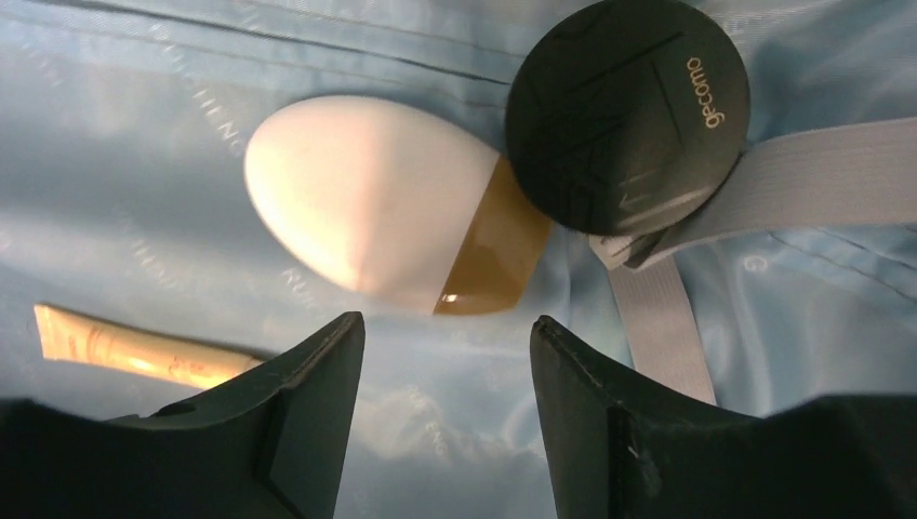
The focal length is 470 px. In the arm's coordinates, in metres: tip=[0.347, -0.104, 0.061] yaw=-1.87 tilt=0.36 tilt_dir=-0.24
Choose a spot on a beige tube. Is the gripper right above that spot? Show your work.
Beige tube: at (81, 340)
Where the gripper would land: (443, 320)
Gap right in the image: about -0.168 m
Gap up in the image: about -0.043 m
Image right, in the arm's axes = (cos(yaw), sin(yaw)) = (cos(-1.87), sin(-1.87)) = (-0.295, -0.956)
Image up, in the arm's axes = (-sin(yaw), cos(yaw)) = (0.956, -0.295)
Move = gap right * image right + gap up * image up = -0.168 * (-0.295, -0.956) + (-0.043) * (0.956, -0.295) = (0.008, 0.173) m
New position = tip + move = (0.347, -0.104) + (0.008, 0.173) = (0.355, 0.069) m
Length of the move = sqrt(0.008^2 + 0.173^2) = 0.173 m
Lined up (within 0.02 m)? 0.173 >= 0.02, so no
